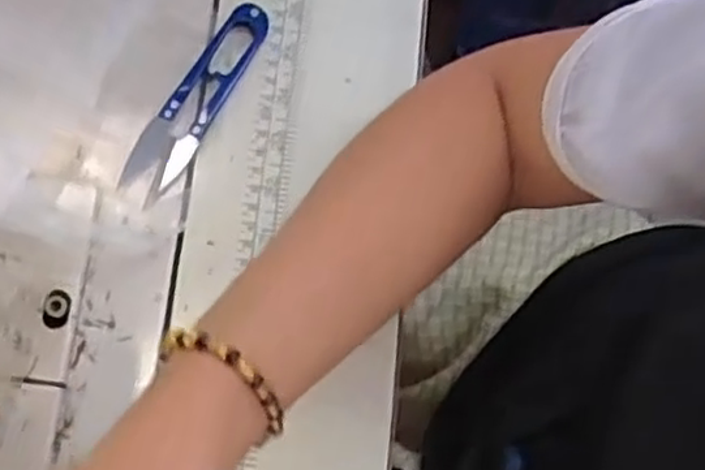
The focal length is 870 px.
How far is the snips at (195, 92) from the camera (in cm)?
45.1
